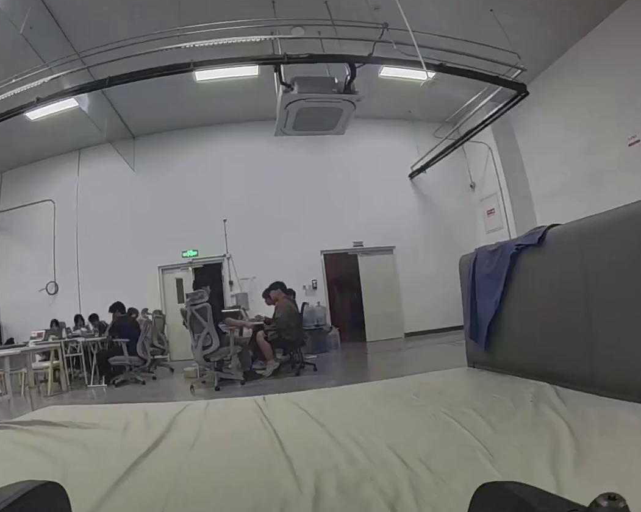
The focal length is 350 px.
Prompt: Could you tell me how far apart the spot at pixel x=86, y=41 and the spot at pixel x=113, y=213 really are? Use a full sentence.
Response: A string stretched from the spot at pixel x=86, y=41 to the spot at pixel x=113, y=213 would measure 4.00 m.

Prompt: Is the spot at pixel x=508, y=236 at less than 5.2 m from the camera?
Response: No.

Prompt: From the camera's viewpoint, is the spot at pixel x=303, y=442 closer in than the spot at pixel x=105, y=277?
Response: Yes.

